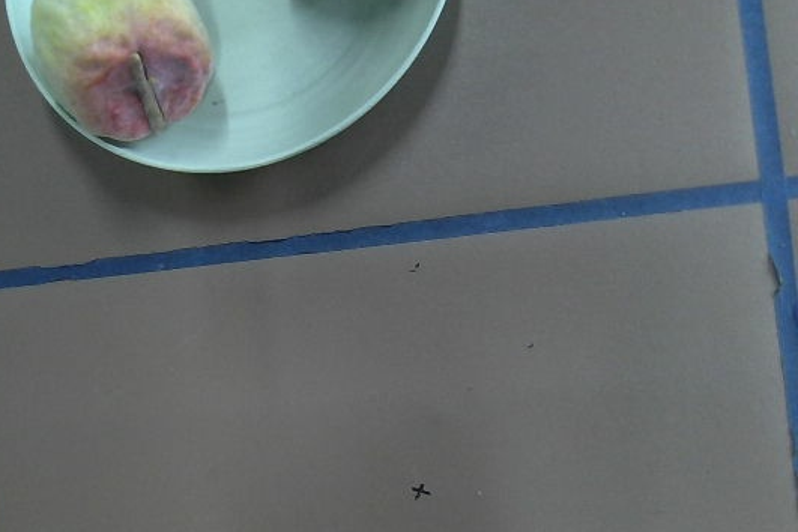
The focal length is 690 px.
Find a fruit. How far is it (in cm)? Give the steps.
Pixel: (125, 62)
Endpoints: (36, 68), (211, 68)
Apparent span = 211 - 36 = 175 px
Actual span ≈ 7.6 cm
Distance = focal length · actual span / apparent span = 690 · 7.6 / 175 = 30.0 cm
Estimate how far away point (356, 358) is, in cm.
34.0
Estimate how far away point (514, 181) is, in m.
0.331
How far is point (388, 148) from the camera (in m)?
0.342
